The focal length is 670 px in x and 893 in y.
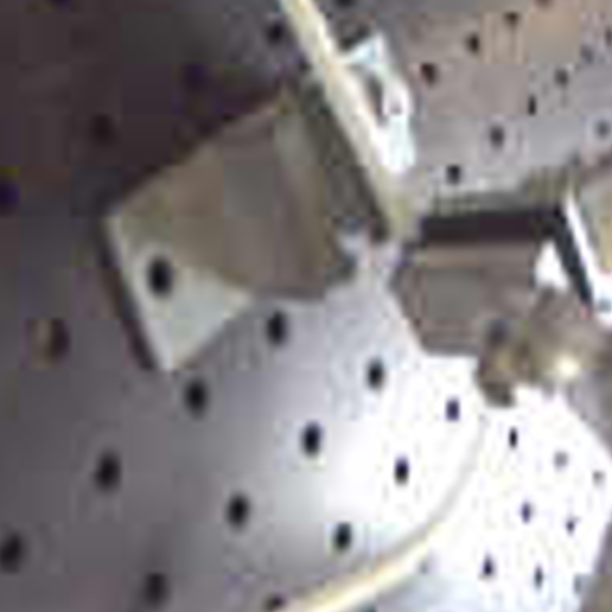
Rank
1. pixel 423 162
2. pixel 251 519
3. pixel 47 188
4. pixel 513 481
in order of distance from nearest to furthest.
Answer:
pixel 47 188
pixel 251 519
pixel 423 162
pixel 513 481

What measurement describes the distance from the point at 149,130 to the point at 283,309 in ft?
0.15

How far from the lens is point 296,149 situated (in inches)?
5.09

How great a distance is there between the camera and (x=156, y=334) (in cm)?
13.9

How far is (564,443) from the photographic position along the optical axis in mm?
247

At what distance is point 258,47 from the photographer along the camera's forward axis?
0.16 metres

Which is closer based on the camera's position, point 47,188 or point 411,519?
point 47,188

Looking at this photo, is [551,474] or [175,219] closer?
[175,219]

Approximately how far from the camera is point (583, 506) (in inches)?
10.20

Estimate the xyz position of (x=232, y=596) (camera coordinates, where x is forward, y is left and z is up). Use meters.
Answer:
(0.157, 0.018, -0.053)

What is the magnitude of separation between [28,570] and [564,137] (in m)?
0.21

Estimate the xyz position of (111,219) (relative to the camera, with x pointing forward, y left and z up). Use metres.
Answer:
(0.132, 0.039, 0.013)

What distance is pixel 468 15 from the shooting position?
0.20 meters

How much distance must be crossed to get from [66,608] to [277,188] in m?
0.08

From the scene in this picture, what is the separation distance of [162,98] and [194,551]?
3.06 inches

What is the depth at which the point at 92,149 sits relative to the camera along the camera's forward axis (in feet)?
0.44

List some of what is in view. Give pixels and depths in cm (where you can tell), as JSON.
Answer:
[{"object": "fixture", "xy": [251, 194], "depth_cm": 13.9}, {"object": "cable", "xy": [347, 602]}]

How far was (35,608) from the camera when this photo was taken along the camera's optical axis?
0.13 meters
